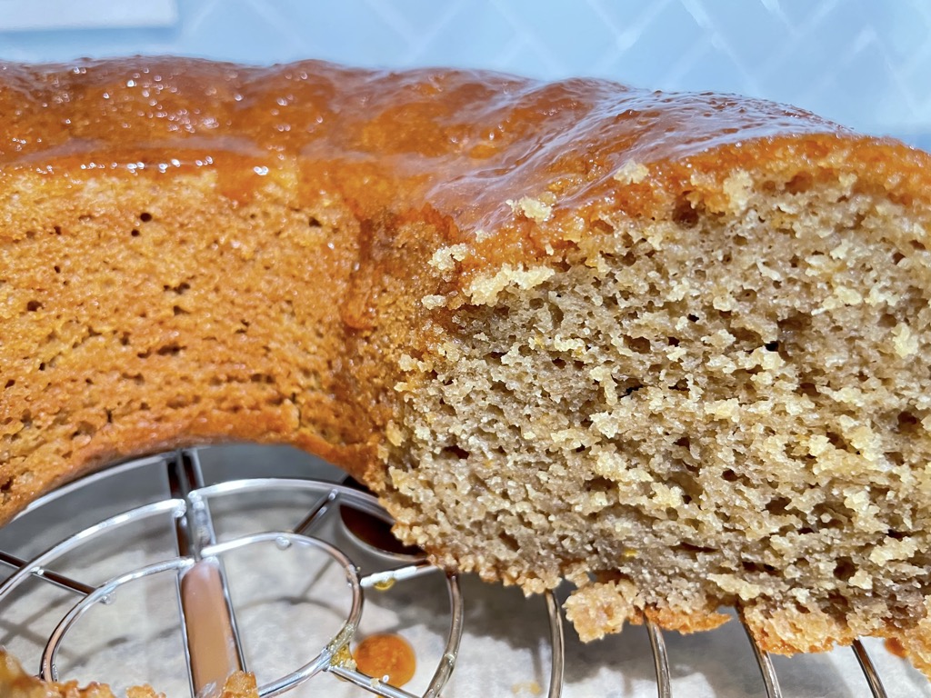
As the crow flies, the surface at (457, 535) to the drip of honey near (386, 658) is 2.5 cm.
As for the surface at (925, 433) and the drip of honey near (386, 658), the farther away is the drip of honey near (386, 658).
From where the picture was taken, the surface at (157, 326) is about 22.9 cm away.
A straight line from the surface at (925, 433) to the surface at (157, 326) would be 13.5 cm long.
The surface at (620, 520) appears at a camera distance of 20.6 cm.
